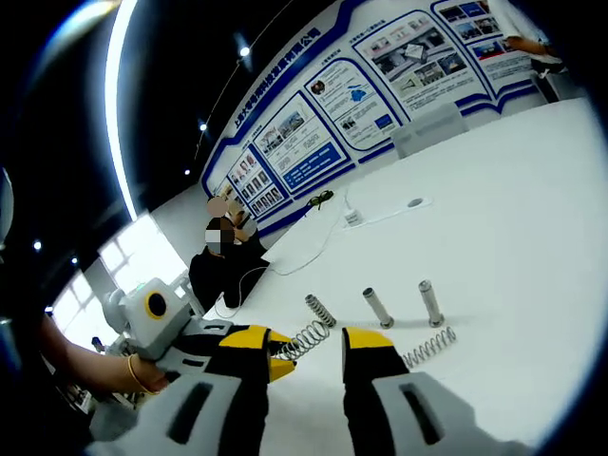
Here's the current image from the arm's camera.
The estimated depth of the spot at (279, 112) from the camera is 2.3 meters.
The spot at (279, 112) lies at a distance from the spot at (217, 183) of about 2.5 meters.
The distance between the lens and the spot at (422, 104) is 1.4 meters.
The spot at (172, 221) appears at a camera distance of 3.9 meters.
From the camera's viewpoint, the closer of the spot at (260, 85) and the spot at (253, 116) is the spot at (260, 85).
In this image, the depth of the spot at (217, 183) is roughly 4.0 meters.
